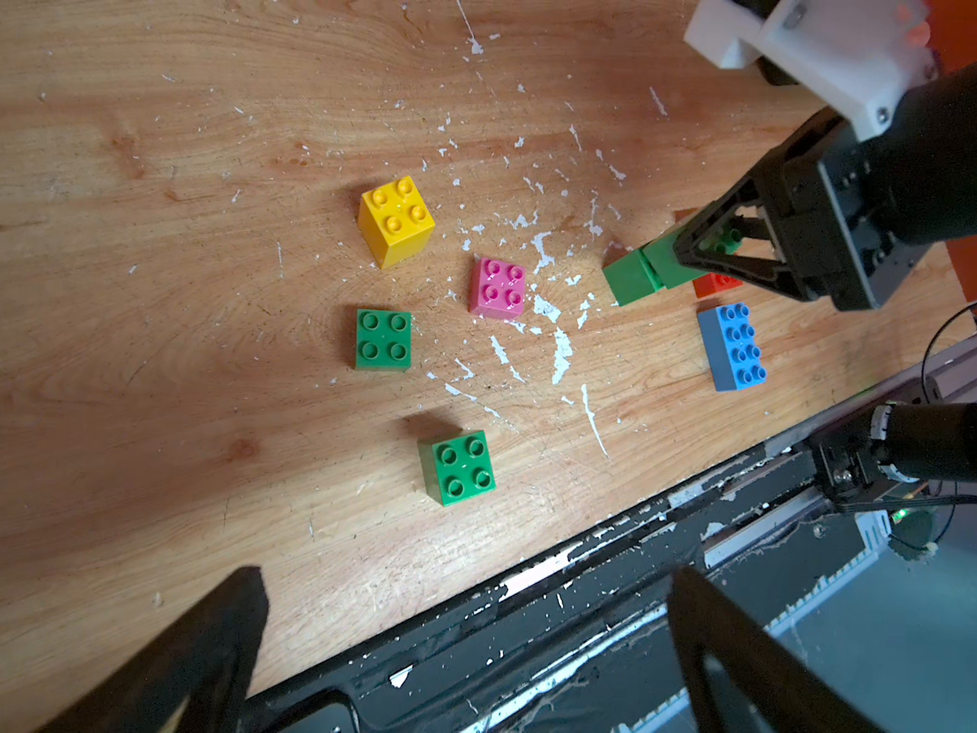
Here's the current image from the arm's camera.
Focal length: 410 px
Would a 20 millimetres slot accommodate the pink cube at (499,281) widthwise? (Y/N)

N

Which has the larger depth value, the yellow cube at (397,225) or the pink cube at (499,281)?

The pink cube, by depth.

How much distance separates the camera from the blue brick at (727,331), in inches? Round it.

Roughly 13 inches from the viewpoint.

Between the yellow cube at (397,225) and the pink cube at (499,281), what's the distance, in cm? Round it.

I'd say 7 centimetres.

